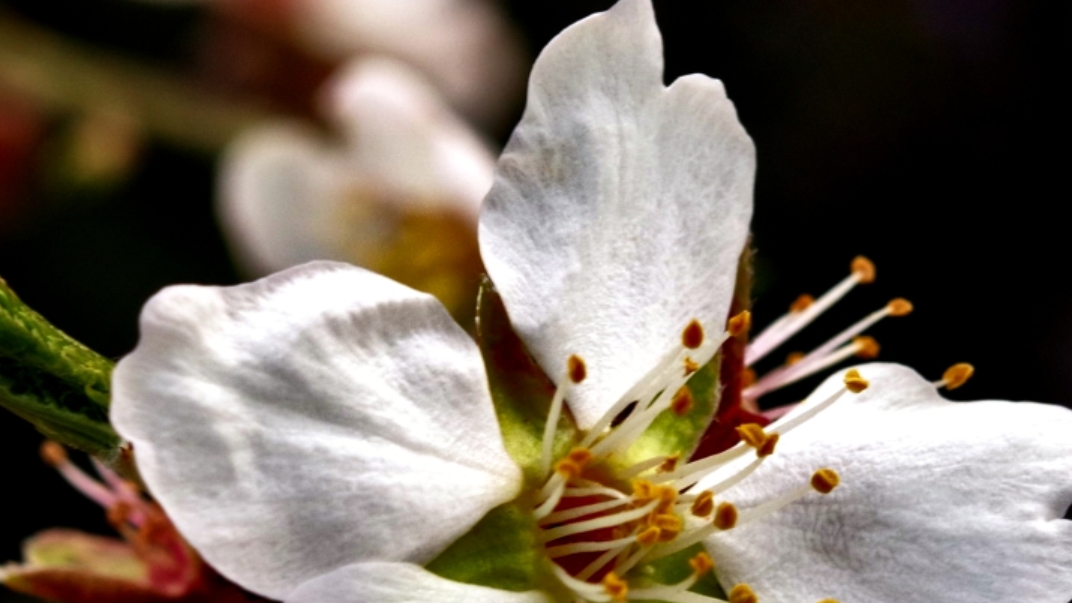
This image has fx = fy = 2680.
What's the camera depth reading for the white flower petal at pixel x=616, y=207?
0.094 m
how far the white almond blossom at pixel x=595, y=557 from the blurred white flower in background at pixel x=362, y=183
0.055 m
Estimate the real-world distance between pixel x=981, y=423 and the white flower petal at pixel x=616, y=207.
0.015 m
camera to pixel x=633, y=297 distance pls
0.095 m
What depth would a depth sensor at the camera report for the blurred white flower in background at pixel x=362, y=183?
0.147 m
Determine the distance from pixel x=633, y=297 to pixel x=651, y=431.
0.006 m
